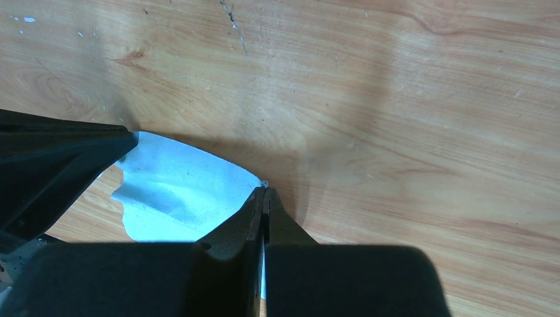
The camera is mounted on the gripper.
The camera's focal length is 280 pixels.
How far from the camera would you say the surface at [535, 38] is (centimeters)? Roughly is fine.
Roughly 11 centimeters

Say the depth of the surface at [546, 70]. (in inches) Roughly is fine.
Roughly 4 inches

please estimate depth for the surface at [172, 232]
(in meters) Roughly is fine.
Roughly 0.22 meters

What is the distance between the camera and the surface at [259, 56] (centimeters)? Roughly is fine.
Roughly 15 centimeters

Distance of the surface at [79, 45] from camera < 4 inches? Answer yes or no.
No

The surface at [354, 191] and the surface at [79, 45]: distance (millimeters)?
Roughly 190 millimeters

